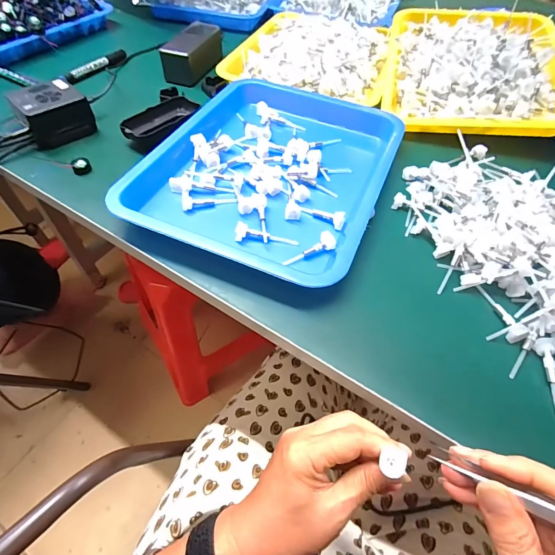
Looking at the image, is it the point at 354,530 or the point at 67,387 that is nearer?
the point at 354,530

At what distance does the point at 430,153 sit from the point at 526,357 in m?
0.328

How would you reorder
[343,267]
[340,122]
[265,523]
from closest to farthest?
[265,523]
[343,267]
[340,122]

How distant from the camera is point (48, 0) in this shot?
0.646 metres

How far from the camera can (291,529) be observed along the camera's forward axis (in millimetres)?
225

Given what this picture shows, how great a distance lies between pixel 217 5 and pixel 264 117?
423 millimetres

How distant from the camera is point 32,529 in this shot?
0.325m

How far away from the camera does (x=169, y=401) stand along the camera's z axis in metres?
1.019

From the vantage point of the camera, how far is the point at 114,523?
0.853m

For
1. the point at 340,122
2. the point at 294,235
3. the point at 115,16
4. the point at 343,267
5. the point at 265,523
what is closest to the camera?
the point at 265,523

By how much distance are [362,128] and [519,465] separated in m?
0.438

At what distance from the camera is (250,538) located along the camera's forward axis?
22.9cm

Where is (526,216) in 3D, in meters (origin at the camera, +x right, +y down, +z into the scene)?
(0.263, -0.065, 0.368)

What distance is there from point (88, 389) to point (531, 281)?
1.111 metres

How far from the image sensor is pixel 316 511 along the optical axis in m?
0.229

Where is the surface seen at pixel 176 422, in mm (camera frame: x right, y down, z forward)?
(-288, 412, 993)

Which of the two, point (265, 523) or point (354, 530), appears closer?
point (265, 523)

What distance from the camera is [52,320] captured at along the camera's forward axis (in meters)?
1.139

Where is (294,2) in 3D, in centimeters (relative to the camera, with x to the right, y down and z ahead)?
(3.8, -60.4, 76.6)

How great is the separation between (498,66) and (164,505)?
74.0cm

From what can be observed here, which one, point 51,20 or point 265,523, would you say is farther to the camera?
point 51,20

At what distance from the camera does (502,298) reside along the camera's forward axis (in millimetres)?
346

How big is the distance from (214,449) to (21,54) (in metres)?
0.725
